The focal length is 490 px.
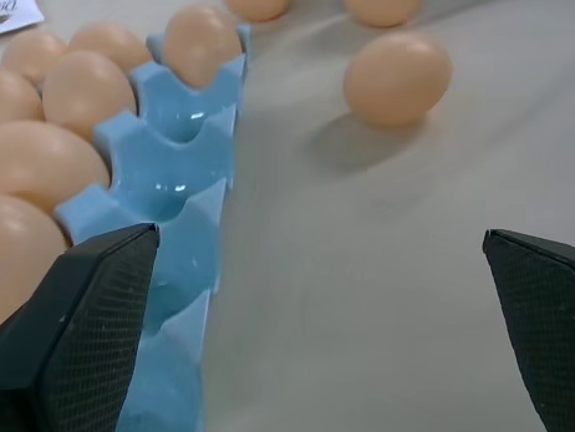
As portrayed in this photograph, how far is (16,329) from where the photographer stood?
0.205 feet

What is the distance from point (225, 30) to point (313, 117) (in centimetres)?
6.2

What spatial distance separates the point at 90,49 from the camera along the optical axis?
25.1cm

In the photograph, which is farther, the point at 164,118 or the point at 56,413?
the point at 164,118

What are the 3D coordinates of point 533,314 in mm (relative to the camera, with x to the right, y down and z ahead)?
(43, 17, 85)

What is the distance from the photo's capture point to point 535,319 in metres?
0.084

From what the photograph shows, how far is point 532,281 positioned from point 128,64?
0.226m

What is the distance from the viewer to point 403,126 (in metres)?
0.229

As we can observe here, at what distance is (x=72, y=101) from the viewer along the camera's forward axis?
0.719ft

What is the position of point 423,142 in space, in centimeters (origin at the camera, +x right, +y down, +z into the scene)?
(6.1, -3.3, 22.1)

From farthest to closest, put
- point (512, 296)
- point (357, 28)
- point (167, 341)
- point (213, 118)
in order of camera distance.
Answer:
point (357, 28) > point (213, 118) > point (167, 341) > point (512, 296)

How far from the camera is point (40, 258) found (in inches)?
6.06

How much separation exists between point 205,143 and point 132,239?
0.124 metres

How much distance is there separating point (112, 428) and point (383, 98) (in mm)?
174

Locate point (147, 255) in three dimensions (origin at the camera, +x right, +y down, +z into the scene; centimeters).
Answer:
(-2.8, 0.8, 9.8)

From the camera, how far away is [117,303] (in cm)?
7.9

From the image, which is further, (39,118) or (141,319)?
(39,118)

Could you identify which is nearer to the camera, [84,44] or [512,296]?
[512,296]

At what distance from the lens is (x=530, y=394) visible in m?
0.085

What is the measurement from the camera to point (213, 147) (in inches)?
8.16

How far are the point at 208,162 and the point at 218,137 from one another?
1.1 cm

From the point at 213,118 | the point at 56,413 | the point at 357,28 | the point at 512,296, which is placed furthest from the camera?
the point at 357,28

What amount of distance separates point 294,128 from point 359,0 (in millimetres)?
100
